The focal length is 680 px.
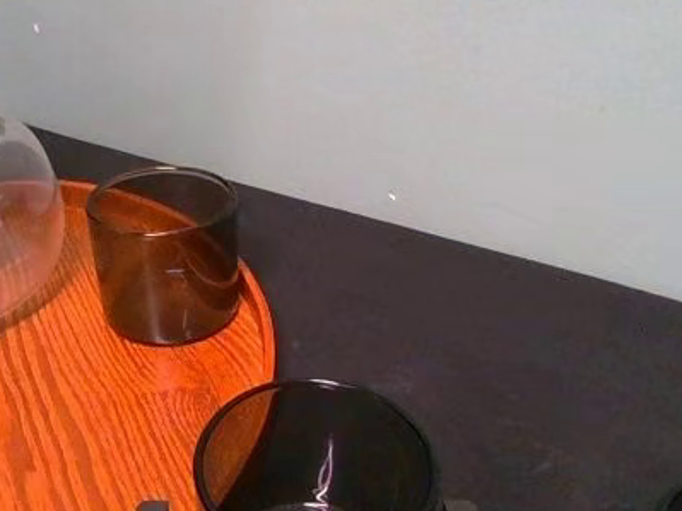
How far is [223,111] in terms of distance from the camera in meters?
0.451

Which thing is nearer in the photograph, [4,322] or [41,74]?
[4,322]

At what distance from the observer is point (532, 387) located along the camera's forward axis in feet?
0.960

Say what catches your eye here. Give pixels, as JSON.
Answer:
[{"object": "glass", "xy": [317, 491]}]

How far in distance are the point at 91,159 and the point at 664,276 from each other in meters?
0.374

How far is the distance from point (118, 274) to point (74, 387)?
1.99 inches

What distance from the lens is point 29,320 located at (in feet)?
0.996

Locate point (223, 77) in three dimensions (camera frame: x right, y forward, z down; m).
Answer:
(-0.076, 0.440, -0.114)

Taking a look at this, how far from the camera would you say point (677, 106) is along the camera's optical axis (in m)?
0.335

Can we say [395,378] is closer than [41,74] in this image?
Yes

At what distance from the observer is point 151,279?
27.5 centimetres

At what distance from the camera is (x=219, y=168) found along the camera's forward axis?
18.58 inches

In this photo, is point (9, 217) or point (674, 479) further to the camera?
point (9, 217)

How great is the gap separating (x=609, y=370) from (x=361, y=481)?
0.481 feet

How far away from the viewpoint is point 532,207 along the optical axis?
38.6 cm

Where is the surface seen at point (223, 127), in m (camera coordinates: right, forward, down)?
(-0.080, 0.456, -0.085)

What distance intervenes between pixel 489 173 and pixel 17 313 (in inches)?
10.22

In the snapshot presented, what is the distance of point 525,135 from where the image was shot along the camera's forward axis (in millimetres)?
372
